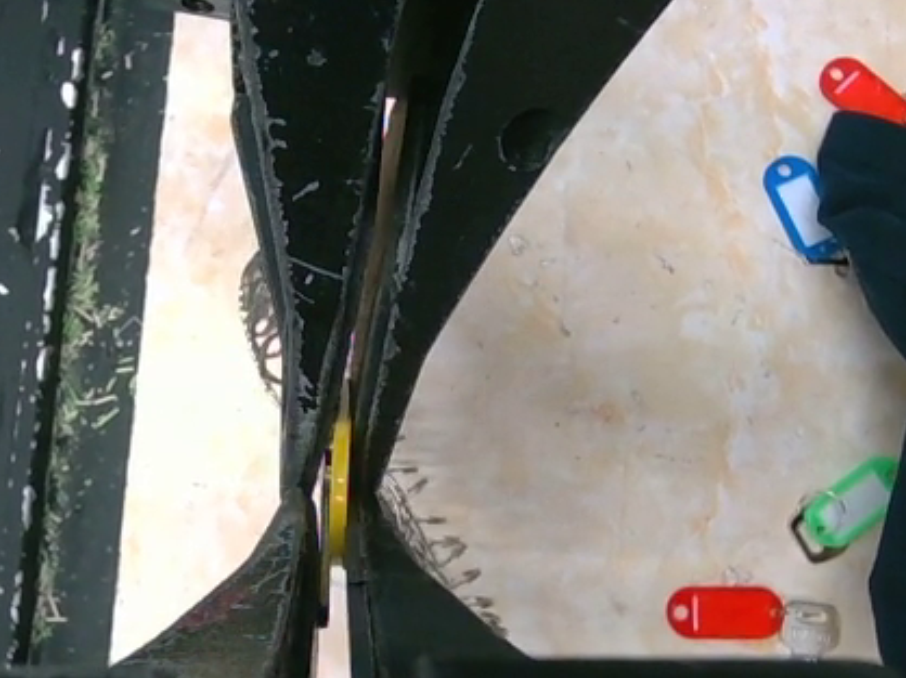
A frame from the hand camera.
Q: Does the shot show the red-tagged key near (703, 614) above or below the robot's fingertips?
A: below
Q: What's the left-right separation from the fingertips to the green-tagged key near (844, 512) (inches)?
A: 8.2 in right
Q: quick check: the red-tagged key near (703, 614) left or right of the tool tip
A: right
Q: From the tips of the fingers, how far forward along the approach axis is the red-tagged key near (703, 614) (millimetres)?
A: 78 mm
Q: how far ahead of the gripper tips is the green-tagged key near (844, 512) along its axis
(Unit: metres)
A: 0.111 m
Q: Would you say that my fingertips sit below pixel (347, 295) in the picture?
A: yes
